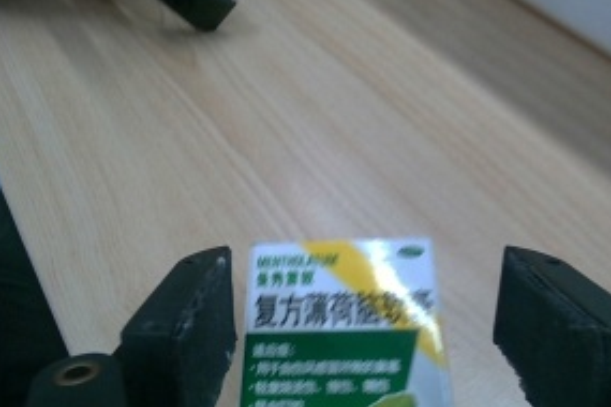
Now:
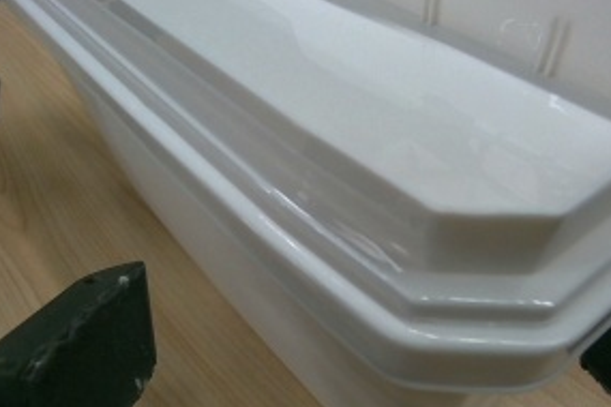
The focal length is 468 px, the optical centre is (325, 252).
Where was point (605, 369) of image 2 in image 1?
on the gripper
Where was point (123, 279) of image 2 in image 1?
on the gripper
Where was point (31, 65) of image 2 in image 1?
out of view
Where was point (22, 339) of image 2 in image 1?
on the gripper
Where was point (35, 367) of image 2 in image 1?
on the gripper
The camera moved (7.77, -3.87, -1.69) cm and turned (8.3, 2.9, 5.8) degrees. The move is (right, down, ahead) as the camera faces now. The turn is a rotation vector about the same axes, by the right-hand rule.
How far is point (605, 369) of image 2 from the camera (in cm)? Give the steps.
In image 1: it moves with the camera, so can't triangulate
Depth by eye ≈ 8.1 cm
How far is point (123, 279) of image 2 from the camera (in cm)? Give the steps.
In image 1: it moves with the camera, so can't triangulate
Depth by eye ≈ 7.7 cm
